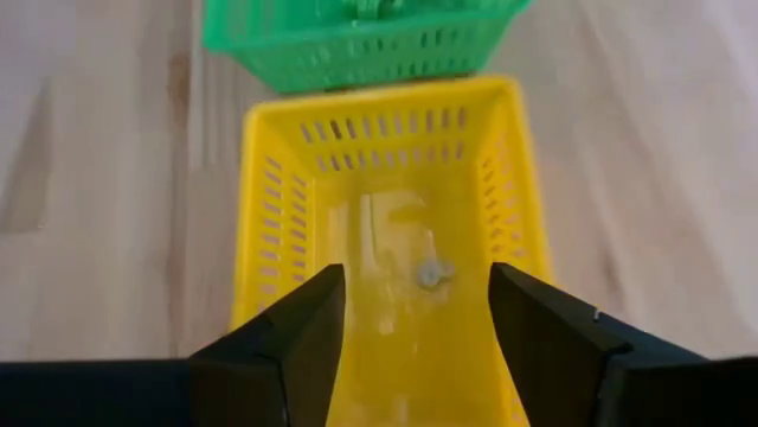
Operator: Looking through the gripper camera, what's the vertical distance between the gripper's aim line and the green basket at (357, 49)? Reply in plain English.
Robot: Nudge it 65 mm up.
Operator: Determine the axial distance between the fingertips and the yellow plastic slotted basket at (275, 225). Reply in plain English.
Robot: 59 mm.
Operator: i need the depth for the green basket at (357, 49)
Reply in plain English.
Robot: The camera is 183 mm from the green basket at (357, 49).
Operator: From the jaws, how far left or right is the yellow plastic slotted basket at (275, 225)? Reply in plain English.
Robot: 59 mm to the left, roughly.
Operator: Relative to where the hand is now, is the green basket at (357, 49) left or right? Reply in plain English.
Robot: Left, judging by the image.
